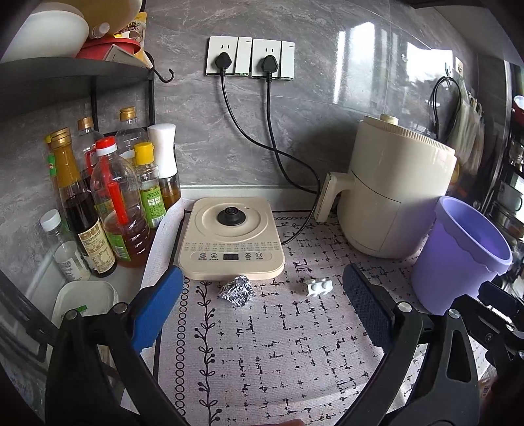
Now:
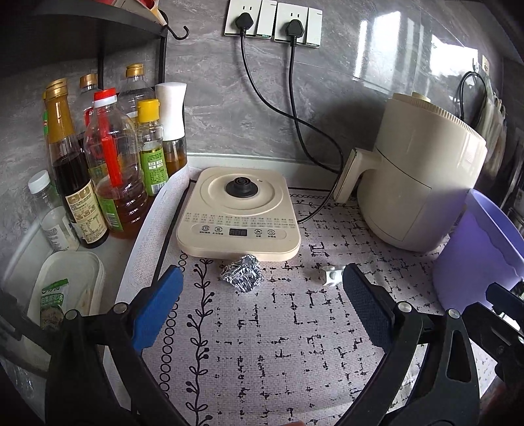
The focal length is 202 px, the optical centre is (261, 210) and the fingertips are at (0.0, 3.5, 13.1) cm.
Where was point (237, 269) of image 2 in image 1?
[232, 288]
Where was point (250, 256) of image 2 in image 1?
[242, 277]
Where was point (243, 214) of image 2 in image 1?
[234, 240]
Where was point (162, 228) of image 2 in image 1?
[165, 256]
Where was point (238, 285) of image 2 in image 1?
[234, 301]
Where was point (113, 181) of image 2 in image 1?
[120, 220]
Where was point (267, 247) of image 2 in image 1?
[256, 267]
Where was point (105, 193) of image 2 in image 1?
[113, 230]
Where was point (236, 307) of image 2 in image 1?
[234, 319]
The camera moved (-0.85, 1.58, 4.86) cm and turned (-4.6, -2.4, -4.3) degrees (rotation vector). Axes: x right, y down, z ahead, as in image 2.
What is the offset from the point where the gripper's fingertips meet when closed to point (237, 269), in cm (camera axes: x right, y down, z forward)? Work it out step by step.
Same point in image 1: (232, 288)
Lens distortion: small
With the camera's turn undone = (232, 288) rotated by (4.6, 2.4, 4.3) degrees = (236, 268)
Shift in x = 236 - 237 = -1 px, too small to triangulate
Depth ≈ 20.8 cm
Right of the camera ≈ -2.6 cm
Down from the camera ≈ 6.3 cm
Offset = (right, down, depth) - fingertips = (-2.6, 6.3, 20.8) - (0.0, 3.5, 13.1) = (-2.6, 2.8, 7.7) cm
Is that point where the fingertips would close? no
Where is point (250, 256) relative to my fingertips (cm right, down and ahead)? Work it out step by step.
Same point in image 1: (242, 277)
Lens distortion: small
With the camera's turn undone = (242, 277) rotated by (4.6, 2.4, 4.3) degrees = (247, 258)
Shift in x = 247 - 250 = -3 px, too small to triangulate
Depth ≈ 22.8 cm
Right of the camera ≈ -1.3 cm
Down from the camera ≈ 5.4 cm
Offset = (right, down, depth) - fingertips = (-1.3, 5.4, 22.8) - (0.0, 3.5, 13.1) = (-1.3, 1.9, 9.7) cm
Is that point where the fingertips would close? no
